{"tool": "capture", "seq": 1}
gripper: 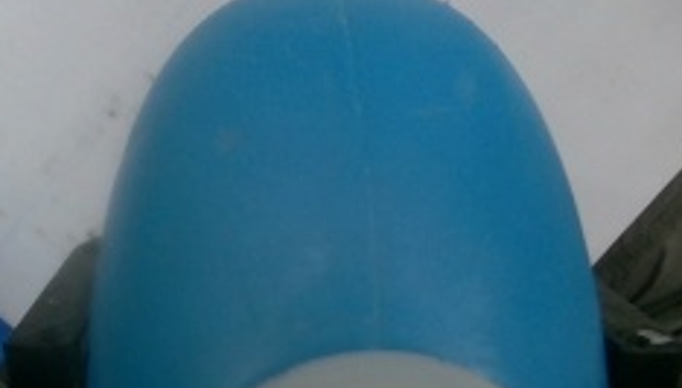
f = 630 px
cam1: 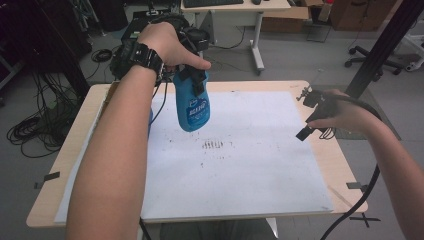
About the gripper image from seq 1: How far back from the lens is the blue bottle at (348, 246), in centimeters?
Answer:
7.2 cm
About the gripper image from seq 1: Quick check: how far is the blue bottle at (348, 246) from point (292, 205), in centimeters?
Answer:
0.8 cm
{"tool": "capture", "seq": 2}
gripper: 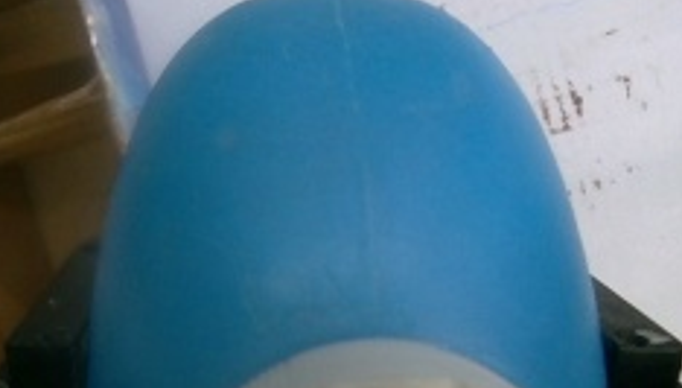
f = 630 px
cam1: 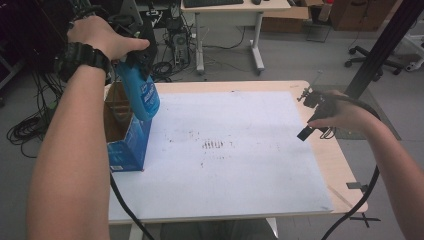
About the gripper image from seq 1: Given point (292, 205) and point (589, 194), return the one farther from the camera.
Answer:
point (589, 194)
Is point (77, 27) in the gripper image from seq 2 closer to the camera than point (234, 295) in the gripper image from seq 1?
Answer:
no
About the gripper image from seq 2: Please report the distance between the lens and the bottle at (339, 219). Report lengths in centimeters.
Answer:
7.2 cm
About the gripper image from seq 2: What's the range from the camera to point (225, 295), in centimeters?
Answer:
6.8 cm
